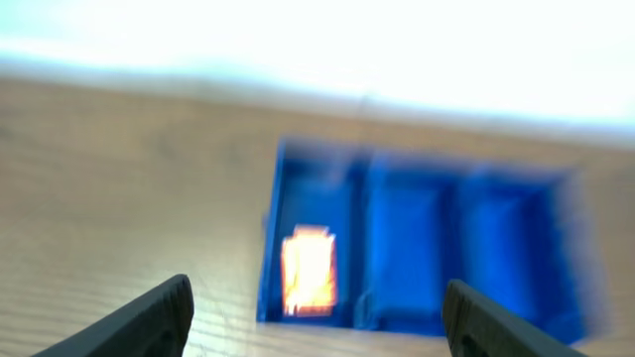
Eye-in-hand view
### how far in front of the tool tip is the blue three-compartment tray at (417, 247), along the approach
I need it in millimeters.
About 272 mm along the axis.

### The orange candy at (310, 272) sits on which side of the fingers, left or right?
Hmm, left.

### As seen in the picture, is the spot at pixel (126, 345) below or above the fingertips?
The spot at pixel (126, 345) appears below the fingertips in the picture.

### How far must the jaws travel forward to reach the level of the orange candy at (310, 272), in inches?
8.0 in.

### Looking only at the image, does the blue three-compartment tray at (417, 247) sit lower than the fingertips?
No.

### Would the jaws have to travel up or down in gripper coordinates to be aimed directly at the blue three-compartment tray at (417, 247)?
It's down in the gripper's frame.

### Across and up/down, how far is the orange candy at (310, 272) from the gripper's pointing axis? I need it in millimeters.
You'd move 14 mm to the left and 179 mm down.

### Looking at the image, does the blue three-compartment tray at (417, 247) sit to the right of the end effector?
Yes

